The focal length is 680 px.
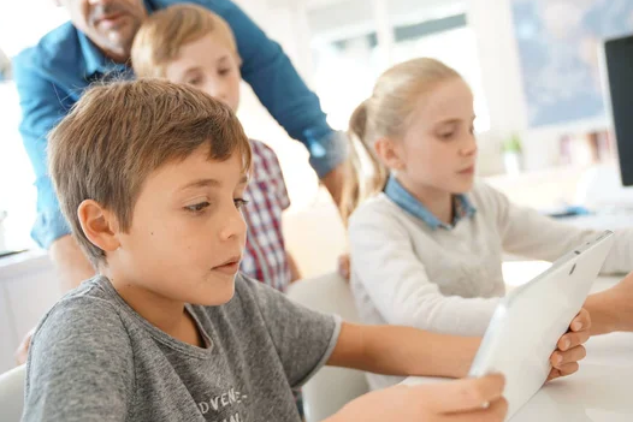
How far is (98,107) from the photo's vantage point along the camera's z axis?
76 cm

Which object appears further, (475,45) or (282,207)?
(475,45)

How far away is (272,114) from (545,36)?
385 centimetres

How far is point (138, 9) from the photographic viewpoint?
1580 millimetres

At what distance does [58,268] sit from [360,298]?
59cm

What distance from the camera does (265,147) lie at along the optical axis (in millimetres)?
1631

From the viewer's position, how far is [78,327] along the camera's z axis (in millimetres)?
634

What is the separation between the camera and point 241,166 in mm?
797

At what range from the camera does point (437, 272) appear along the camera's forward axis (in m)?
1.29

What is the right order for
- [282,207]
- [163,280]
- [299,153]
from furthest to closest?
[299,153], [282,207], [163,280]

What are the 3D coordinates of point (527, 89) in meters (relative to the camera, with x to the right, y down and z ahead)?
(1.61, -0.93, 5.22)

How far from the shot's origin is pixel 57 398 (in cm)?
56

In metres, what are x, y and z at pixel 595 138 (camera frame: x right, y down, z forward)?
(2.00, -0.52, 4.91)

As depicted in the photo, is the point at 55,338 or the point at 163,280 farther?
the point at 163,280

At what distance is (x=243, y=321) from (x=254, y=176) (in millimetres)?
657

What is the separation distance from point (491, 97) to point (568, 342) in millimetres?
4742

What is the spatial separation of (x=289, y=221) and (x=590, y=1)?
2.88 m

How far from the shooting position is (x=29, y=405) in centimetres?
57

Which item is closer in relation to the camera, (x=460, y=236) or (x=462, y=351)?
(x=462, y=351)

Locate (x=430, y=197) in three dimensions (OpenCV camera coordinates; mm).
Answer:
(229, -27, 1374)

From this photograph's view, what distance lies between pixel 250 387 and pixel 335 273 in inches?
19.5

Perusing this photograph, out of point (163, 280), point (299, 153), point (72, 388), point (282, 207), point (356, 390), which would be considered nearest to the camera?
point (72, 388)

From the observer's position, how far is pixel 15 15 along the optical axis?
8.87 ft
